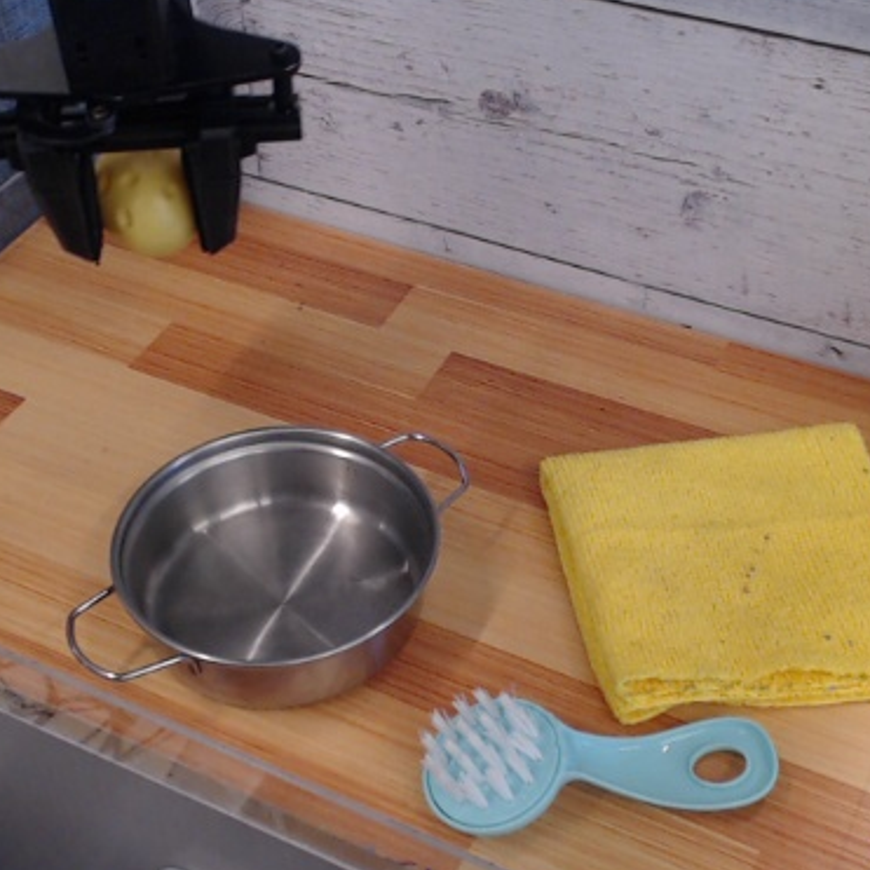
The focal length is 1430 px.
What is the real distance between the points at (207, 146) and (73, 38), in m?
0.050
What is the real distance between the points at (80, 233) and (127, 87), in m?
0.059
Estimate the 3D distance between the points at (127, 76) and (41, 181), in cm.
4.6
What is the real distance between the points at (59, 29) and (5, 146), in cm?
5.1
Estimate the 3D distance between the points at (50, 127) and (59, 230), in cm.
3.8
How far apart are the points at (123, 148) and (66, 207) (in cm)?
2.5
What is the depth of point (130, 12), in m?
0.380
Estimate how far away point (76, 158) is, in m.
0.420
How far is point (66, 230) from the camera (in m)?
0.441
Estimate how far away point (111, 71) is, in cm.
39.5
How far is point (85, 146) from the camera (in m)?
0.425
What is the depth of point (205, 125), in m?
0.421
